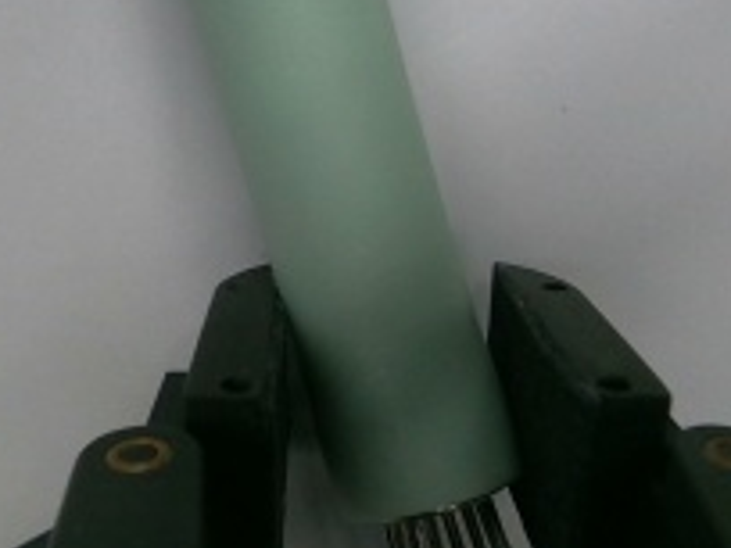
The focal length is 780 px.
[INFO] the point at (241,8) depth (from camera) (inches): 3.2
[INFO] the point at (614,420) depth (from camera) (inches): 2.8
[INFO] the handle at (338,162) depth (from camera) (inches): 3.2
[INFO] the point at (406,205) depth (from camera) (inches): 3.2
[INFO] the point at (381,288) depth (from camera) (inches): 3.2
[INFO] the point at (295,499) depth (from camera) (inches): 4.3
